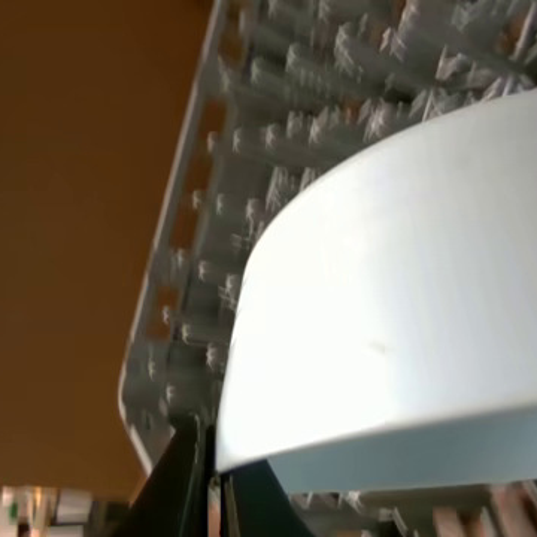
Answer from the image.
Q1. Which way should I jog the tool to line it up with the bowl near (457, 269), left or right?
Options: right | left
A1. right

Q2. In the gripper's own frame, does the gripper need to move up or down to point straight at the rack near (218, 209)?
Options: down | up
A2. down

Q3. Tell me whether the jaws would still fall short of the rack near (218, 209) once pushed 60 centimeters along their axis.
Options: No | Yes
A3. No

